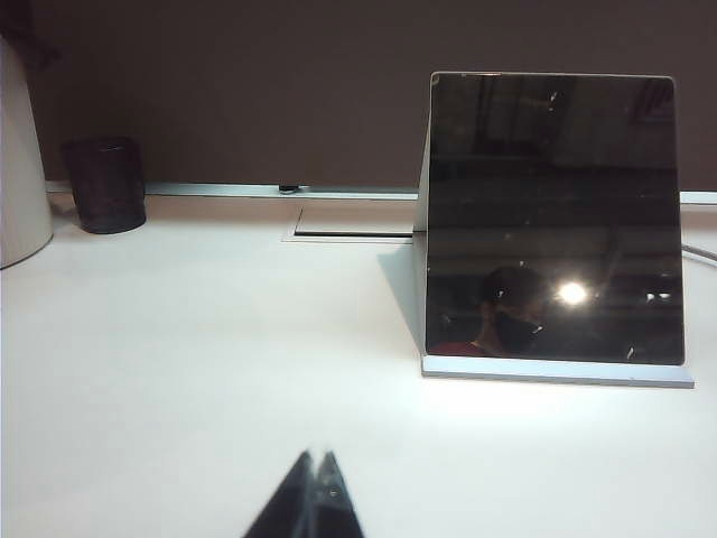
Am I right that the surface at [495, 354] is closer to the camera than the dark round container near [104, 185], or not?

yes

